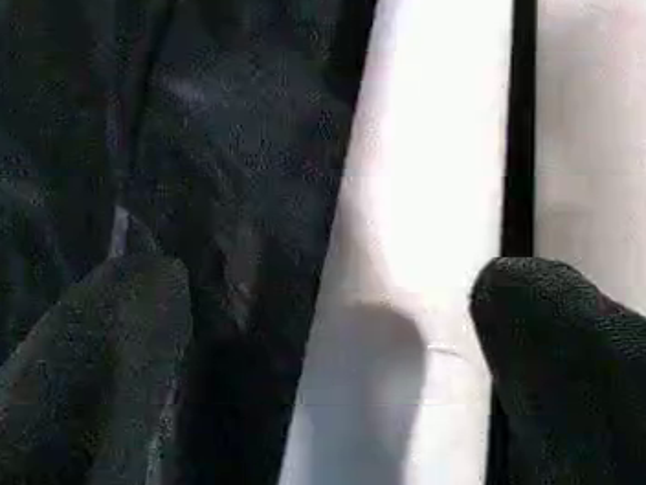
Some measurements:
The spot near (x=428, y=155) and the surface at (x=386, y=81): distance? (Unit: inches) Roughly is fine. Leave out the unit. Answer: 1
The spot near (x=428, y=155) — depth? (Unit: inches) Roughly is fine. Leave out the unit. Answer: 7
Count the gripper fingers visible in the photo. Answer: Two
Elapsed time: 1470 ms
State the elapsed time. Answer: 1470 ms
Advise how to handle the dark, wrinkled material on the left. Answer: Pinch a loose fold gently and lift it slowly so it doesn't snag or tear.
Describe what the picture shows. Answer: A close-up shows two dark, textured gripper fingers in front of dark, wrinkled material on the left and bright, pale surfaces split by a narrow black strip on the right.
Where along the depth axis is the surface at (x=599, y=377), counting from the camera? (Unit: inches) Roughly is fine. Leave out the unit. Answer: 3
